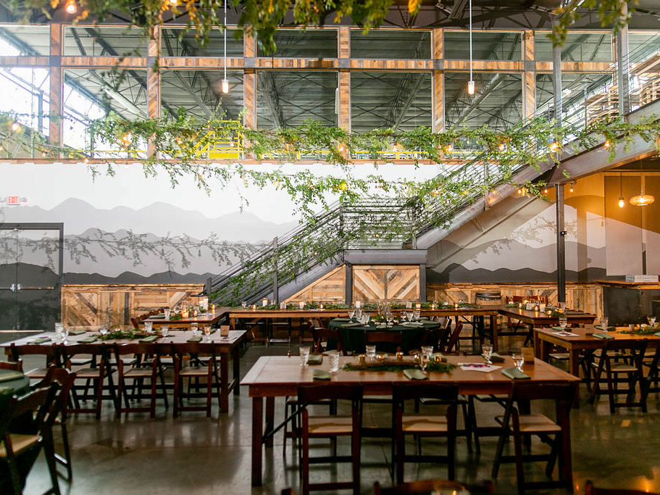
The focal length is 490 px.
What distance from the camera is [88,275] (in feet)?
40.2

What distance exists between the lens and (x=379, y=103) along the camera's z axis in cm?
1608

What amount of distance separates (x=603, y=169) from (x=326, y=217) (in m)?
5.94

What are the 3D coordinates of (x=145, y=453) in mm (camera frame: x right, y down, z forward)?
(-1596, 1787, 4334)

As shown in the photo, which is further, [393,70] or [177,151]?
[393,70]

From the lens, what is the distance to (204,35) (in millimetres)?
2759

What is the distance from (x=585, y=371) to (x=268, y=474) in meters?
4.55

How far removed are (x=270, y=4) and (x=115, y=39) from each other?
12501mm

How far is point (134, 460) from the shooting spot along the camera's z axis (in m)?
4.17

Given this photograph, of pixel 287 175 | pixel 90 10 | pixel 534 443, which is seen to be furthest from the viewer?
pixel 287 175

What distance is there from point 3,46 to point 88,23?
2.17 metres

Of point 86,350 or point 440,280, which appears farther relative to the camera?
point 440,280

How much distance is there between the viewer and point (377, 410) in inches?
221

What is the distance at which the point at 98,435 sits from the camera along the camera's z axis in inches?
190

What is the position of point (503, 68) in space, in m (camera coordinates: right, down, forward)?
(4.42, -4.57, 12.45)

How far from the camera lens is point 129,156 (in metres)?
12.0

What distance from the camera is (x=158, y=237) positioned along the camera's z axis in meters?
12.3

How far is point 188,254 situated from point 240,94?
17.3ft

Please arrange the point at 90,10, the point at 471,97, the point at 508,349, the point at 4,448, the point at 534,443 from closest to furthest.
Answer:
the point at 90,10, the point at 4,448, the point at 534,443, the point at 508,349, the point at 471,97

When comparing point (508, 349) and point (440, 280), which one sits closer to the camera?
point (508, 349)

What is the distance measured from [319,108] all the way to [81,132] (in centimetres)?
768

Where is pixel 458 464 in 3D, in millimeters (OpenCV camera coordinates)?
(1037, 1749, 3956)

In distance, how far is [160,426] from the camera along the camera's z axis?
506cm
